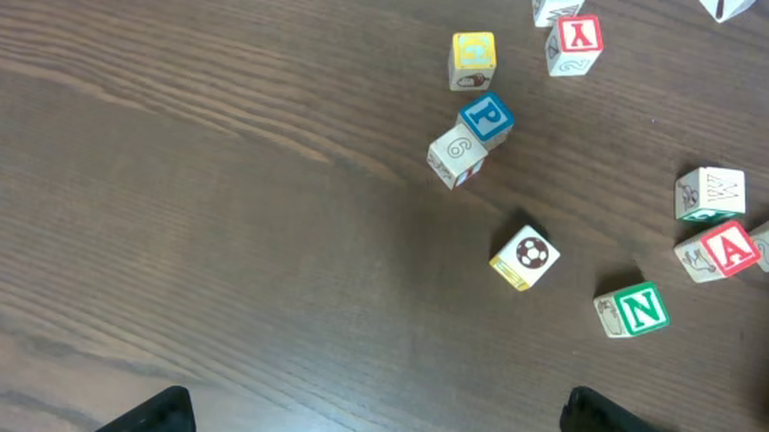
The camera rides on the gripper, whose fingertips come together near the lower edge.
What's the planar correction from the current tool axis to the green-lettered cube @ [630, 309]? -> 16.7 centimetres right / 9.0 centimetres down
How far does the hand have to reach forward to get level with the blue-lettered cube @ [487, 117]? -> about 26.3 centimetres
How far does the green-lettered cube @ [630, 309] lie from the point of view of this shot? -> about 29.3 centimetres
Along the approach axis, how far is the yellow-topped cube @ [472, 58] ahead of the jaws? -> about 29.3 centimetres
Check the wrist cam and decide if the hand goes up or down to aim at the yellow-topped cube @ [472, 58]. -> up
